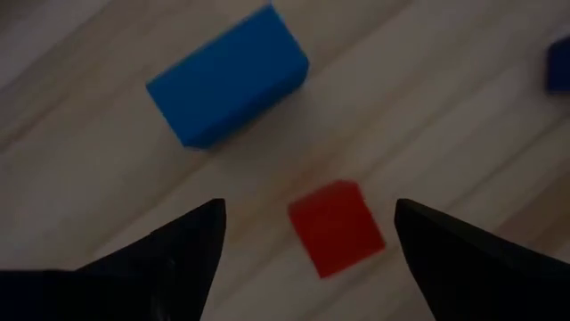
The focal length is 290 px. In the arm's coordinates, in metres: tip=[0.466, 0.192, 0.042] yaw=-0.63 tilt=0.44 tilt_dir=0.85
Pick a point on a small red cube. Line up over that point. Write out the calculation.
Small red cube: at (336, 226)
Going straight down, the gripper lands at: (312, 212)
Offset right in the picture ≈ 0.010 m
Offset up in the picture ≈ -0.005 m
Picture right, in the arm's axes = (cos(yaw), sin(yaw)) = (cos(-0.63), sin(-0.63)) = (0.808, -0.589)
Picture up, in the arm's axes = (-sin(yaw), cos(yaw)) = (0.589, 0.808)
Move = offset right · picture right + offset up · picture up = 0.010 · (0.808, -0.589) + (-0.005) · (0.589, 0.808) = (0.005, -0.010) m
Goal = tip + move = (0.466, 0.192) + (0.005, -0.010) = (0.471, 0.182) m
Distance to move = √(0.005² + (-0.010)²) = 0.011 m
Lined up before the move (within 0.02 m)? 0.011 < 0.02, so yes
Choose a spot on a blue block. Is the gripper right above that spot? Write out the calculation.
Blue block: at (226, 76)
Going straight down, the gripper lands at: (312, 212)
Offset right in the picture ≈ -0.034 m
Offset up in the picture ≈ 0.055 m
Picture right, in the arm's axes = (cos(yaw), sin(yaw)) = (cos(-0.63), sin(-0.63)) = (0.808, -0.589)
Picture up, in the arm's axes = (-sin(yaw), cos(yaw)) = (0.589, 0.808)
Move = offset right · picture right + offset up · picture up = -0.034 · (0.808, -0.589) + 0.055 · (0.589, 0.808) = (0.005, 0.064) m
Goal = tip + move = (0.466, 0.192) + (0.005, 0.064) = (0.471, 0.256) m
Distance to move = √(0.005² + 0.064²) = 0.064 m
Lined up (within 0.02 m)? 0.064 ≥ 0.02, so no
